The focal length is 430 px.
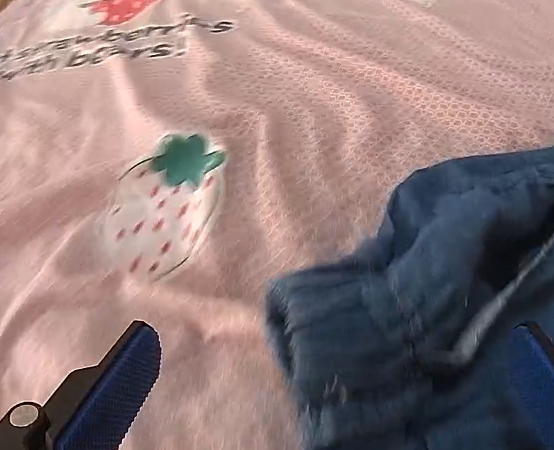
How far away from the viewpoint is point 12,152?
0.745ft

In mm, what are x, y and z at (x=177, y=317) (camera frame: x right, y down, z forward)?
(-39, 36, 162)

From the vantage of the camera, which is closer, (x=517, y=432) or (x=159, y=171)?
(x=517, y=432)

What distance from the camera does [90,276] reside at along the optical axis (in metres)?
0.17

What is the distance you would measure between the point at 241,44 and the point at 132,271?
0.546ft

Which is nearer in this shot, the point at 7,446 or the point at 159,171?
the point at 7,446

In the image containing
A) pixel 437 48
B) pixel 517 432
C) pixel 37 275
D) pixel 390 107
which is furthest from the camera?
pixel 437 48

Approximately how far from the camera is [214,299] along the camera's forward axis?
0.16 meters

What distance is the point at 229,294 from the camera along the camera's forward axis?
165mm

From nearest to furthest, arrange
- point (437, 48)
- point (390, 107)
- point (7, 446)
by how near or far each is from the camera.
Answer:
1. point (7, 446)
2. point (390, 107)
3. point (437, 48)

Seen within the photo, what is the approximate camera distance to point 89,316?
0.538 feet

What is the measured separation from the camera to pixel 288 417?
137 mm

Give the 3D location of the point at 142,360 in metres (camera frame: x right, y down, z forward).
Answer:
(-0.035, 0.034, 0.102)

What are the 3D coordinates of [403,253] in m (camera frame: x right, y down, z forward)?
(0.040, 0.009, 0.132)

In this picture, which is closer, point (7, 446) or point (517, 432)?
point (7, 446)

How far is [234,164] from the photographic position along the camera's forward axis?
0.20 metres

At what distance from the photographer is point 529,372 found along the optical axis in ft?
0.28

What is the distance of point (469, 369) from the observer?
11.6 centimetres

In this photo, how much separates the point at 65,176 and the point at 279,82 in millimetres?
127

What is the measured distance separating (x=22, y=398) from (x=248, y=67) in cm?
21.3

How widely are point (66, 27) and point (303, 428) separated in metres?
0.38

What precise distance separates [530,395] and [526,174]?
9.8 centimetres

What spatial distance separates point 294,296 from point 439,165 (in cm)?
8.7
